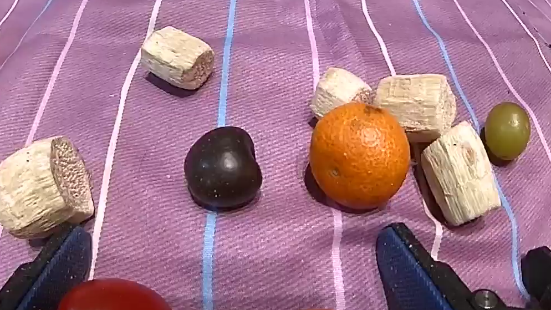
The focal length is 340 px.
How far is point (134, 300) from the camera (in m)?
0.081
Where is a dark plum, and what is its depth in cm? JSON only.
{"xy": [222, 172], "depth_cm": 10.8}
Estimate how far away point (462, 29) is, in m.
0.185
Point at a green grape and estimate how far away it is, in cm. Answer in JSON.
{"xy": [508, 120], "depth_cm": 11.9}
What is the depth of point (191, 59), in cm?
13.8
